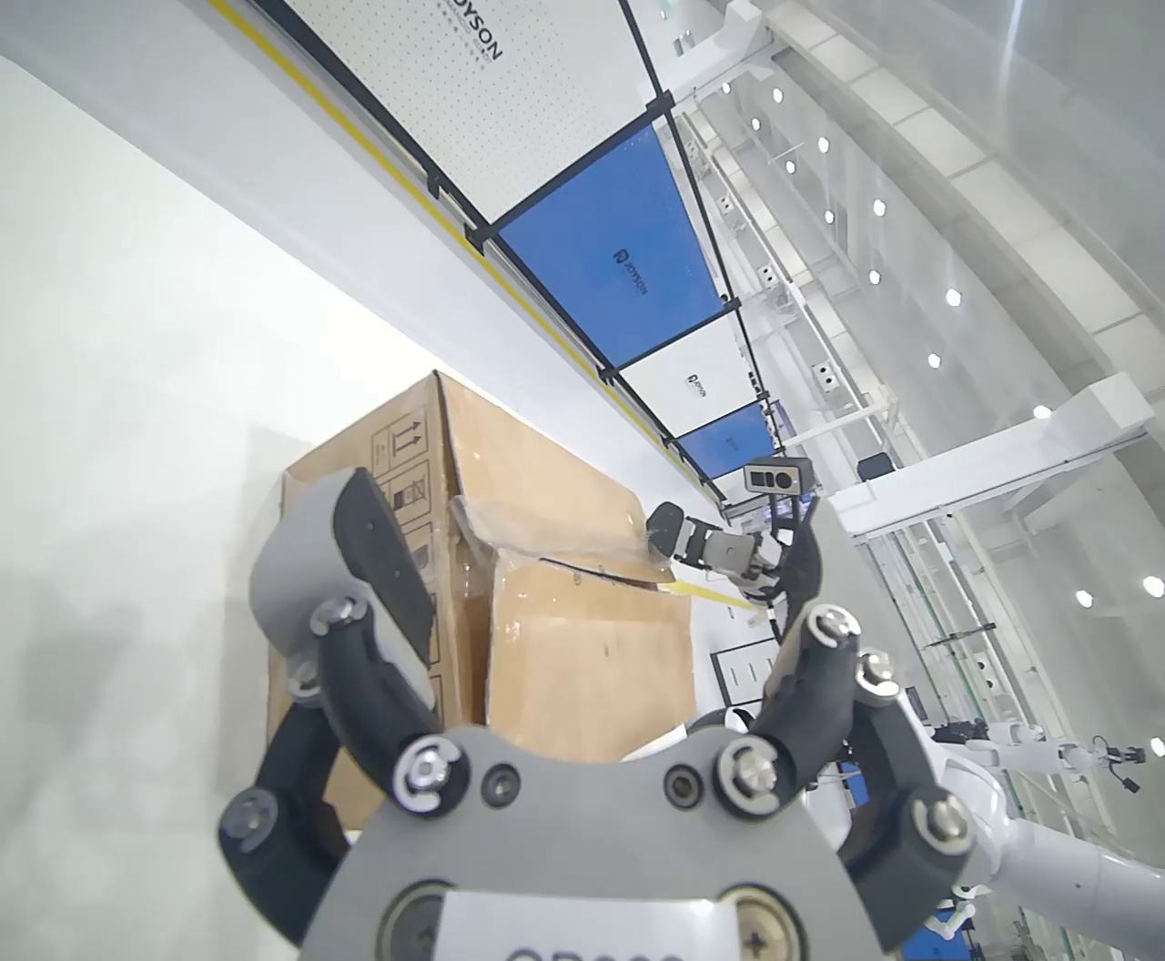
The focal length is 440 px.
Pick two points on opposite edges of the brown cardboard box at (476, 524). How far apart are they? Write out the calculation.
Real size ≈ 28.9 cm
Edge pixels: (387, 403), (639, 746)
Apparent size = √((639 - 387)² + (746 - 403)²) = 426 px
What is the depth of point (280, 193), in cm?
125.4
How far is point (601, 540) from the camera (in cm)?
35.4
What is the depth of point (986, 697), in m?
5.597
